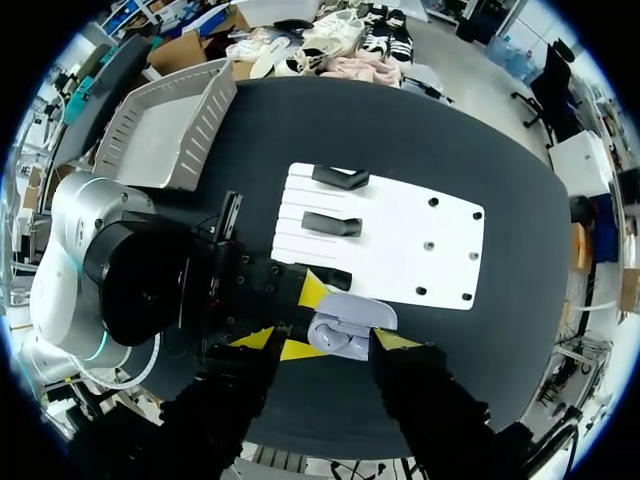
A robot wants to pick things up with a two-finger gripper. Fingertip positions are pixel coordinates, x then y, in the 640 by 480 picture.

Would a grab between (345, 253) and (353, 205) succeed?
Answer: Yes

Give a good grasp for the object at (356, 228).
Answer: [[328, 243], [334, 210]]

